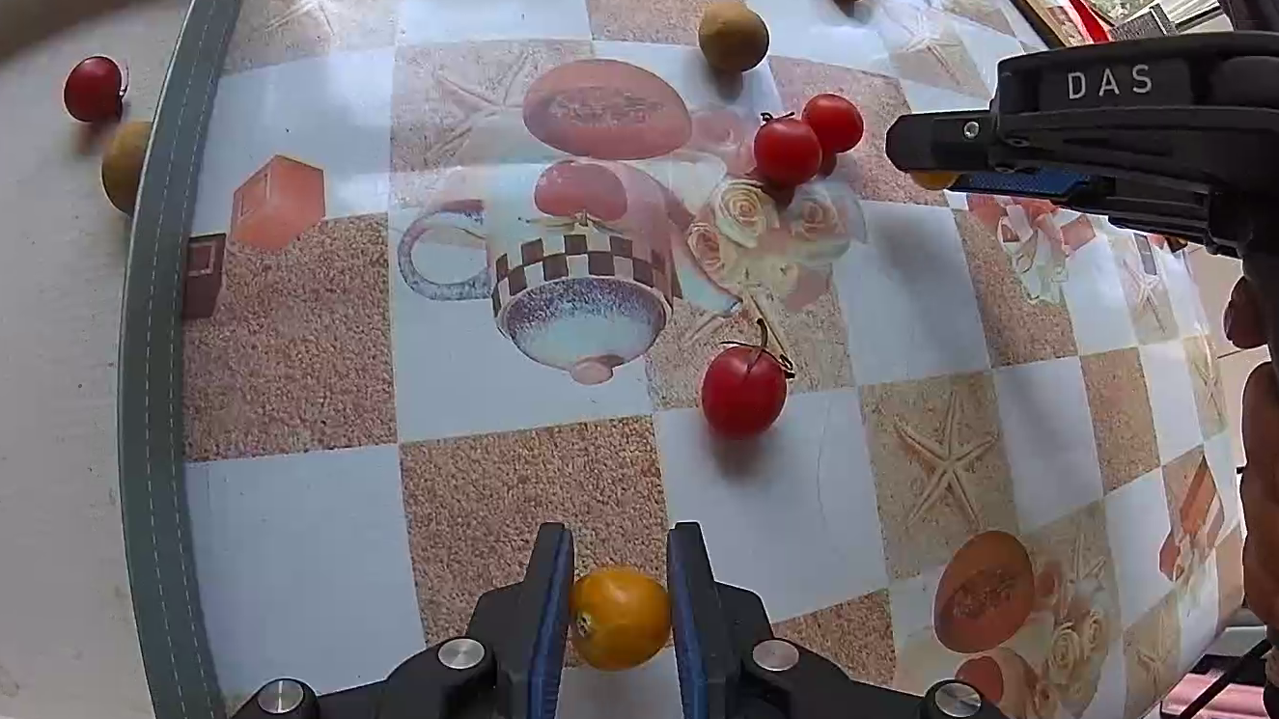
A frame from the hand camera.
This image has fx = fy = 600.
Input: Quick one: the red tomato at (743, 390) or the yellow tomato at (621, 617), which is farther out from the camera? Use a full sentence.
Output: Comparing the yellow tomato at (621, 617) with the red tomato at (743, 390), the object at greater depth is the red tomato.
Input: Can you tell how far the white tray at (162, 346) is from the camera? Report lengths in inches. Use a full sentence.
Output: The estimated depth of the white tray at (162, 346) from the camera is 4.6 inches.
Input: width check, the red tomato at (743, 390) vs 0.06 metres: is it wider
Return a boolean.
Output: False
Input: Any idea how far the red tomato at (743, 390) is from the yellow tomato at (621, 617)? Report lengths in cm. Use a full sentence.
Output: The red tomato at (743, 390) and the yellow tomato at (621, 617) sit about 6.5 centimetres from each other.
